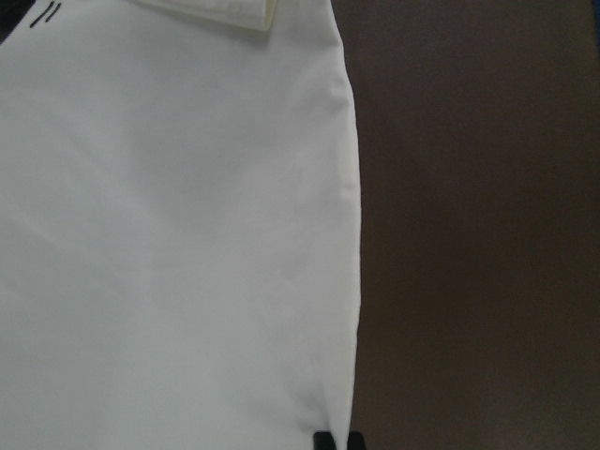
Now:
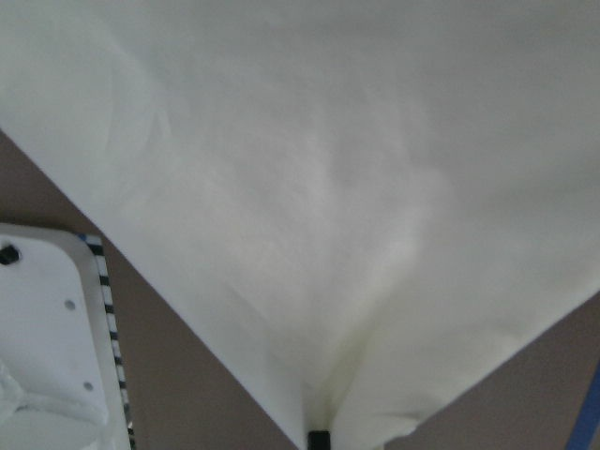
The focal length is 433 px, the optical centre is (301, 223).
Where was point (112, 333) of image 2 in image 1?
out of view
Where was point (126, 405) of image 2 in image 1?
out of view
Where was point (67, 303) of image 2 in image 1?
out of view
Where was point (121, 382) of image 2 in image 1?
out of view
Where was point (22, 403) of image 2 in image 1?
out of view
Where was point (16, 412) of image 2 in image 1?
out of view
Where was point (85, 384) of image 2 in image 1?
out of view
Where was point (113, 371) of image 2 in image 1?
out of view
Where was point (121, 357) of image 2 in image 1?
out of view
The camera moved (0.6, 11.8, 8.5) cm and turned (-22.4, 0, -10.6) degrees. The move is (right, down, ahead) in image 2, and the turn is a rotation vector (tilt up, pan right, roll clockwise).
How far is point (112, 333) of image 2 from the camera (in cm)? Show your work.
Same point in image 1: out of view, so can't triangulate
Depth: about 25.8 cm
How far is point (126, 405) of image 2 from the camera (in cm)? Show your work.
Same point in image 1: out of view, so can't triangulate
Depth: about 27.9 cm
